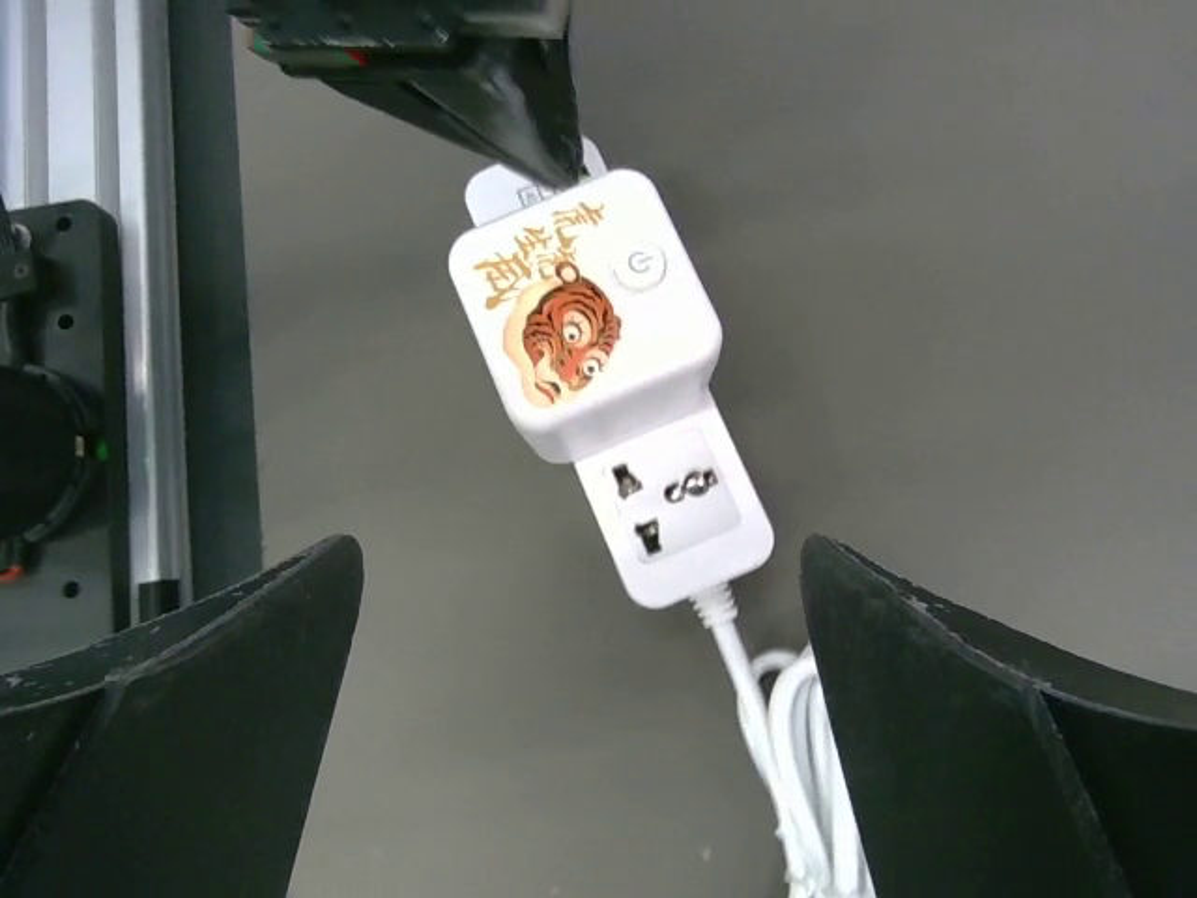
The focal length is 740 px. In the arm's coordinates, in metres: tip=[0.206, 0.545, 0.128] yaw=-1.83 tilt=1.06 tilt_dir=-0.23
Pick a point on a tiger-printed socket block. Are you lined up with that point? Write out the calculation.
Tiger-printed socket block: pixel (591, 317)
Where the gripper would land if lowered straight down: (600, 572)
Gap right in the picture ≈ 0.001 m
Gap up in the picture ≈ 0.058 m
Picture right, in the arm's axes = (cos(yaw), sin(yaw)) = (cos(-1.83), sin(-1.83)) = (-0.256, -0.967)
Picture up, in the arm's axes = (-sin(yaw), cos(yaw)) = (0.967, -0.256)
Move = gap right · picture right + gap up · picture up = 0.001 · (-0.256, -0.967) + 0.058 · (0.967, -0.256) = (0.056, -0.016) m
New position = tip + move = (0.206, 0.545) + (0.056, -0.016) = (0.262, 0.529) m
Length of the move = √(0.056² + (-0.016)²) = 0.058 m
Lined up (within 0.02 m)? 0.058 ≥ 0.02, so no
